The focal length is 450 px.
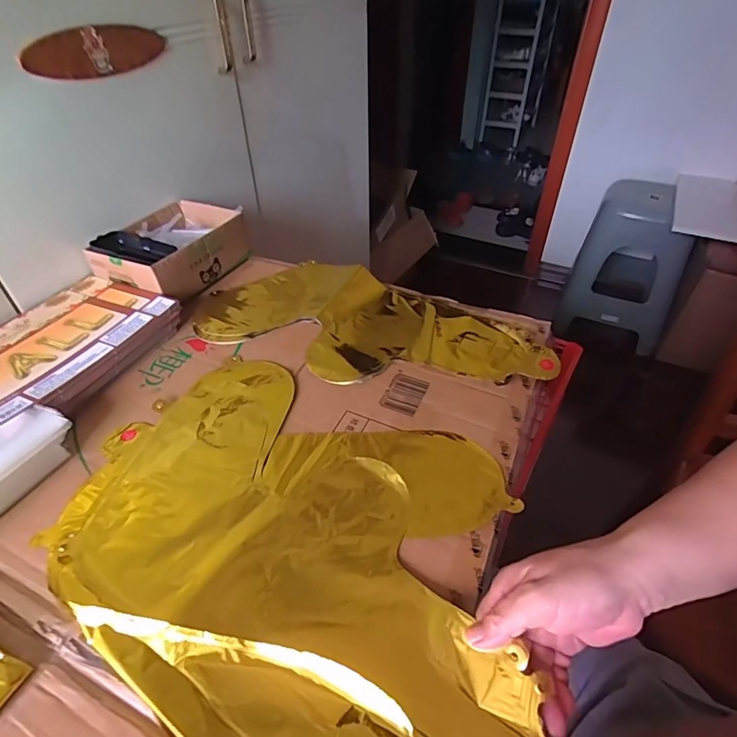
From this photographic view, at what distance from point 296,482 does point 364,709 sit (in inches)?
6.95

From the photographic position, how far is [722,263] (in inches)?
73.14

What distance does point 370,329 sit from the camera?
558 mm

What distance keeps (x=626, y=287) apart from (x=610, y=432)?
935 mm

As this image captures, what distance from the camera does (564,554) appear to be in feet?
0.931

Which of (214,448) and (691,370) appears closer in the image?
(214,448)

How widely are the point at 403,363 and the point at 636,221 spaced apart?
163.8 centimetres

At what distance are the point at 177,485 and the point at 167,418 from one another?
8.9 cm

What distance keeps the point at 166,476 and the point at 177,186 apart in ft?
1.911

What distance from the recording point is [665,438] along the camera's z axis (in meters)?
1.609

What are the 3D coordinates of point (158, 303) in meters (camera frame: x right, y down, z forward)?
(-0.263, -0.082, 0.563)

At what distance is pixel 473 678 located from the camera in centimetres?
29.3

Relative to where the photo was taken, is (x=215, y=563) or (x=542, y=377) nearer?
(x=215, y=563)

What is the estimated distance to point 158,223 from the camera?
2.273 ft

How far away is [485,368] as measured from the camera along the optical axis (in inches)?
20.33

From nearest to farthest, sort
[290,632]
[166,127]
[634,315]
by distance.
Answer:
1. [290,632]
2. [166,127]
3. [634,315]

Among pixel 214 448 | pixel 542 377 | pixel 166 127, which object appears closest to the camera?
pixel 214 448

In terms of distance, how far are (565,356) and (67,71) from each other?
95.5 cm

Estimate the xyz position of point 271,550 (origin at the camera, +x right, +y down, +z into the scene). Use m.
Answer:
(-0.077, 0.143, 0.354)

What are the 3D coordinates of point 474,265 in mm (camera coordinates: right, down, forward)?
(578, -560, 2441)

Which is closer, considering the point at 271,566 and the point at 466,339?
the point at 271,566

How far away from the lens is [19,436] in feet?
1.366

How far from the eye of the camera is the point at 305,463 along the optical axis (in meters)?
0.418
